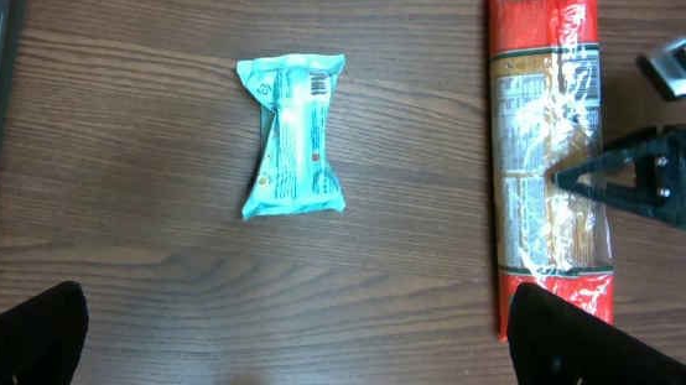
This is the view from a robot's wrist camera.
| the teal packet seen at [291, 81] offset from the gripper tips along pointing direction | 228 mm |
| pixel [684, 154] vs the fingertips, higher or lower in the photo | higher |
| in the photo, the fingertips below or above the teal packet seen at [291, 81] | below |
